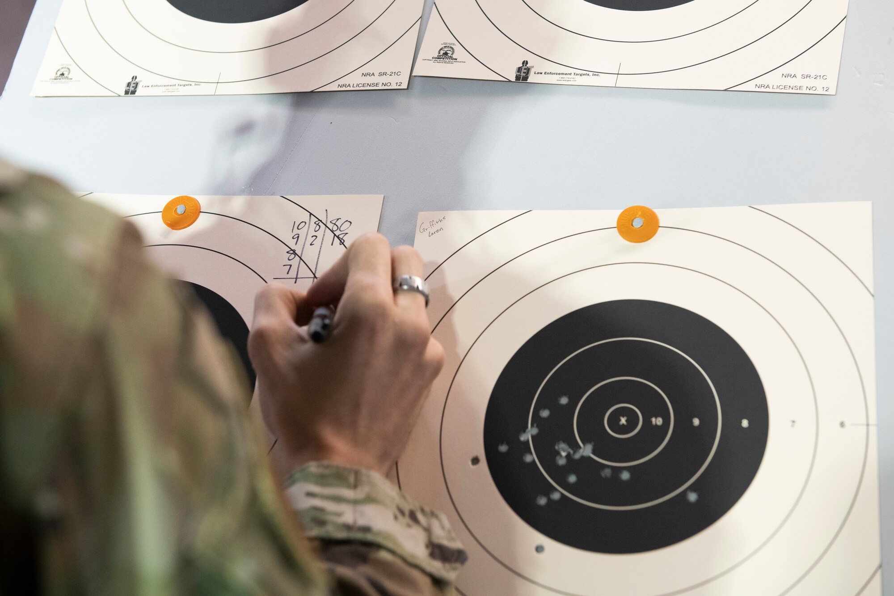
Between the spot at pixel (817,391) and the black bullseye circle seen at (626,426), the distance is 10.1 cm.
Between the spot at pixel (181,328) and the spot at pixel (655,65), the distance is 40.7 cm.
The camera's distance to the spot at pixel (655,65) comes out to 61.2 cm.
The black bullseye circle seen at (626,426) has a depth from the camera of 50.9 cm.
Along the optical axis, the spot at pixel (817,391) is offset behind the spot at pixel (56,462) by 20.3 cm.
